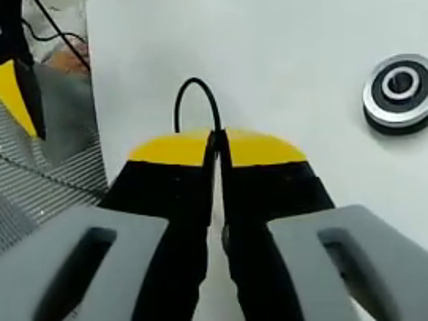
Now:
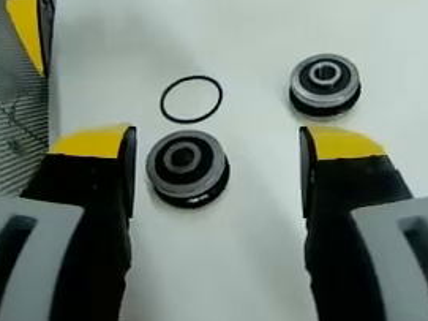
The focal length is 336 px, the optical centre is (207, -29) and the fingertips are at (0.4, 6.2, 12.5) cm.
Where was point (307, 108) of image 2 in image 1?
[388, 130]
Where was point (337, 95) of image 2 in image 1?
[419, 108]
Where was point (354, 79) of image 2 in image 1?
out of view
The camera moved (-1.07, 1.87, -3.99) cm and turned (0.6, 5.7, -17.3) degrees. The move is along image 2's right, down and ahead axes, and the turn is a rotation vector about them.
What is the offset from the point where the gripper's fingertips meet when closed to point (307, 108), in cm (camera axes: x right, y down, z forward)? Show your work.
In image 1: (388, 130)
Lens distortion: too large to triangulate
Depth ≈ 17.7 cm
Right of the camera ≈ 5.7 cm
Down from the camera ≈ 7.9 cm
From the fingertips = (right, down, depth) - fingertips = (5.7, 7.9, 17.7) - (0.4, 6.2, 12.5) = (5.3, 1.7, 5.2) cm
Between the fingers? no
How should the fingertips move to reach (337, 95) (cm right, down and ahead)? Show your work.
In image 1: (419, 108)
Lens distortion: too large to triangulate
Depth ≈ 17.0 cm
Right of the camera ≈ 7.3 cm
Down from the camera ≈ 7.0 cm
From the fingertips = (right, down, depth) - fingertips = (7.3, 7.0, 17.0) - (0.4, 6.2, 12.5) = (6.9, 0.8, 4.5) cm
Between the fingers? no
